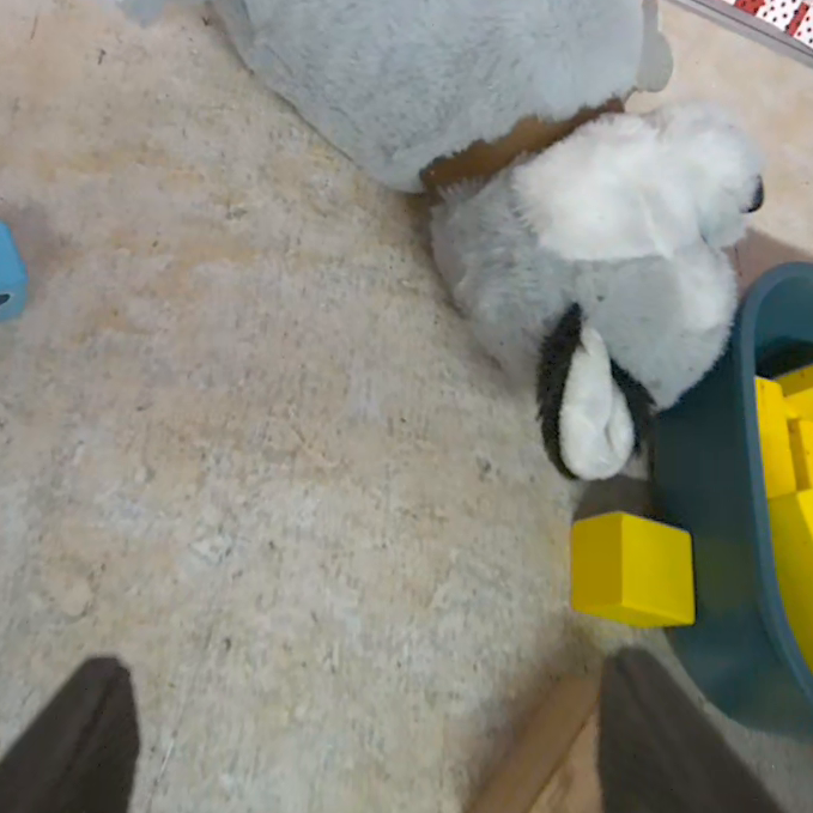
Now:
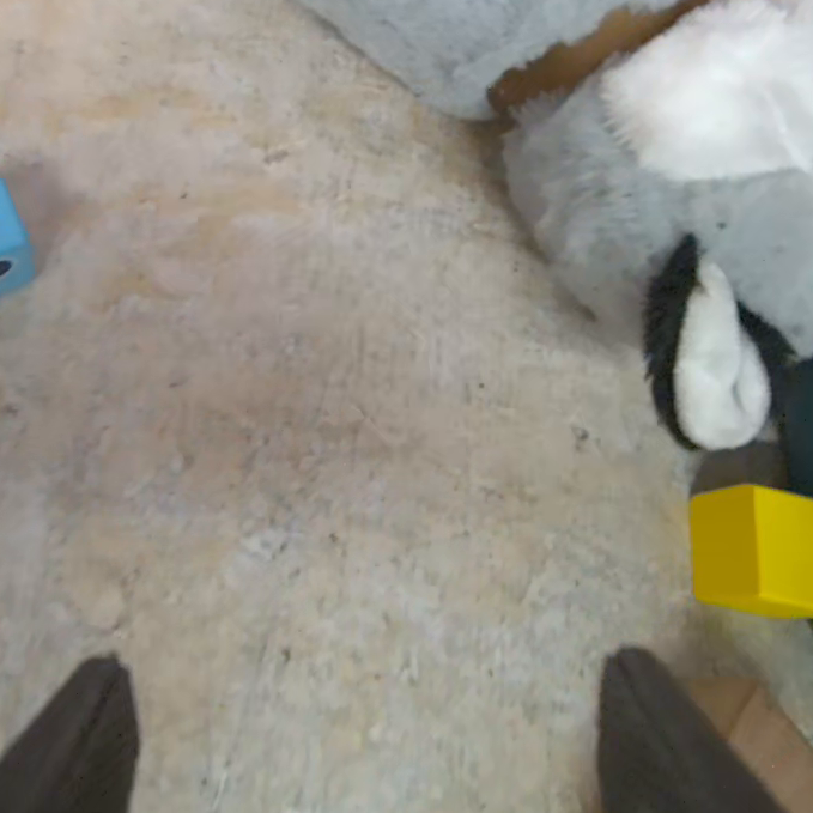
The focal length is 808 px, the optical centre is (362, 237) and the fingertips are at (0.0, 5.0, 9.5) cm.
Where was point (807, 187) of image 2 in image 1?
[667, 271]
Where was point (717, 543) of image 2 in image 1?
[592, 561]
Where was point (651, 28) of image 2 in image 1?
[553, 134]
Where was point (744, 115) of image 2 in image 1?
[620, 211]
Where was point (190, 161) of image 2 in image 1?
[162, 213]
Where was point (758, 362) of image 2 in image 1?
[625, 409]
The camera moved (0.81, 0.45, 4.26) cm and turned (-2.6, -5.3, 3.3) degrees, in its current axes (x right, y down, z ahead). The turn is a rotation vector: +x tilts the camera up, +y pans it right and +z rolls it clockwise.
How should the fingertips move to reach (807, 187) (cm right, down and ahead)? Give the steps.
Same point in image 1: (667, 271)
Lens distortion: small
Without the rotation = (667, 271) rotated by (2.6, 5.3, -3.3) degrees = (756, 214)
Disparity in x = 756 - 807 = -51 px
Pixels from centre = 756 - 362 = 394 px
Depth = (focal length * move right - pixels from centre * move ahead) / disparity = (808 * 0.81 - 394 * 4.26) / (-51) = (654.48 - 1678.44) / (-51) = -1023.96 / (-51) = 20.1 cm
Right of the camera = (x - centre x) * depth / focal length = (807 - 362) * 20.1 / 808 = 11.1 cm
Down from the camera = (y - centre y) * depth / focal length = (187 - 237) * 20.1 / 808 = -1.2 cm
From the fingertips = (right, down, depth) - fingertips = (11.1, -1.2, 20.1) - (0.0, 5.0, 9.5) = (11.1, -6.2, 10.6) cm
Between the fingers? no
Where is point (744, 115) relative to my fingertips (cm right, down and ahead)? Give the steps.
Same point in image 1: (620, 211)
Lens distortion: small
Without the rotation = (620, 211) rotated by (2.6, 5.3, -3.3) degrees = (703, 155)
Disparity in x = 703 - 744 = -41 px
Pixels from centre = 703 - 362 = 341 px
Depth = (focal length * move right - pixels from centre * move ahead) / disparity = (808 * 0.81 - 341 * 4.26) / (-41) = (654.48 - 1452.66) / (-41) = -798.18 / (-41) = 19.5 cm
Right of the camera: about 9.2 cm
Down from the camera: about -2.7 cm
From the fingertips = (right, down, depth) - fingertips = (9.2, -2.7, 19.5) - (0.0, 5.0, 9.5) = (9.2, -7.7, 10.0) cm
Between the fingers? no
